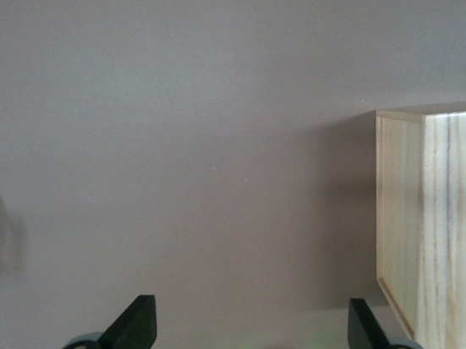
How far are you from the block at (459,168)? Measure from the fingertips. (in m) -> 0.350
